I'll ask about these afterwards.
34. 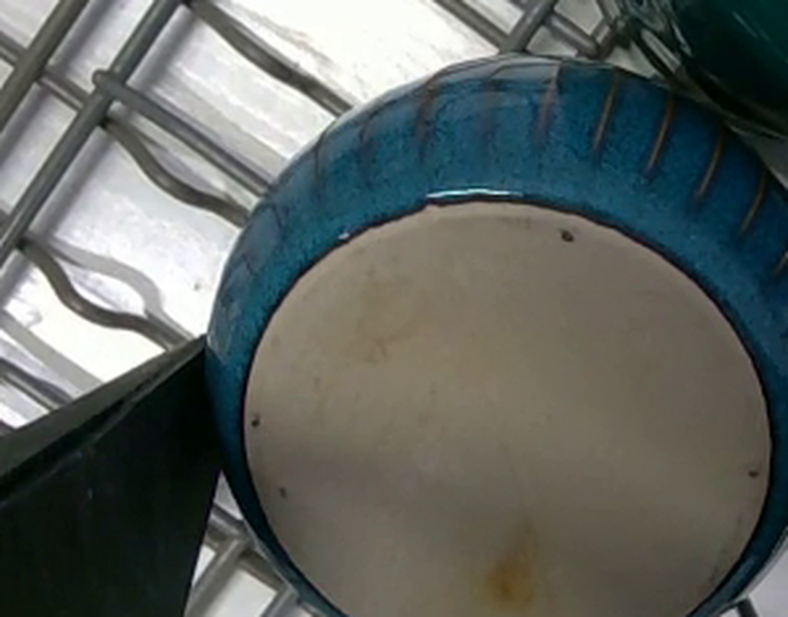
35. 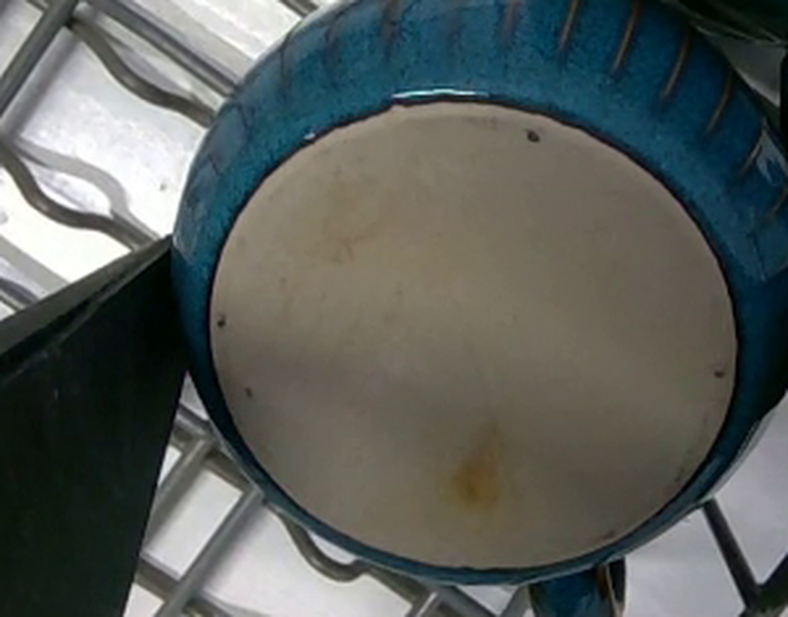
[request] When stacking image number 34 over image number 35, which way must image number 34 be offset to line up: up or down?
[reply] Up
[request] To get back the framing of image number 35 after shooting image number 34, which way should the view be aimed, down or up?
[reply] Down
